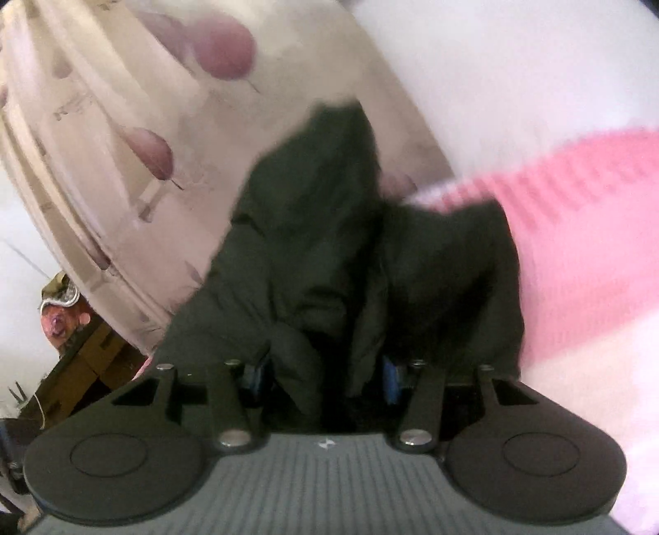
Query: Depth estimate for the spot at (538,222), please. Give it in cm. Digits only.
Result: 22.6
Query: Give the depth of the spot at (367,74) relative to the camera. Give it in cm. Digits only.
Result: 35.7
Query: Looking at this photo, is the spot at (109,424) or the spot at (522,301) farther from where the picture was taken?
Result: spot at (522,301)
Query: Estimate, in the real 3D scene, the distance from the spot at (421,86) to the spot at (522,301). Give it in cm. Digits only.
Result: 33.3
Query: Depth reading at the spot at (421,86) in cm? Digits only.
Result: 35.5
